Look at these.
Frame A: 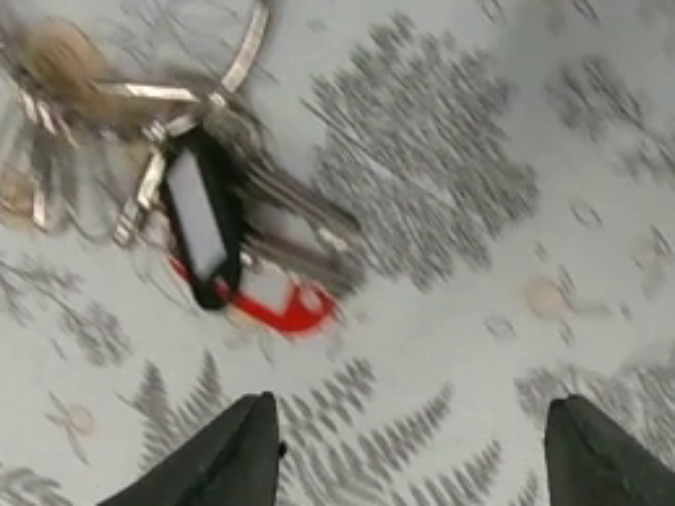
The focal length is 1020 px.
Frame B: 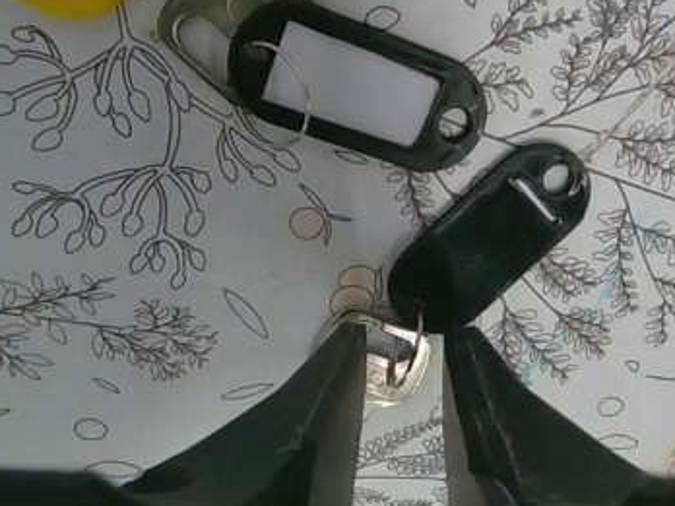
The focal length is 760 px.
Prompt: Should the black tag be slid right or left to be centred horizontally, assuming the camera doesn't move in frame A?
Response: right

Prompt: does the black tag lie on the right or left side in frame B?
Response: right

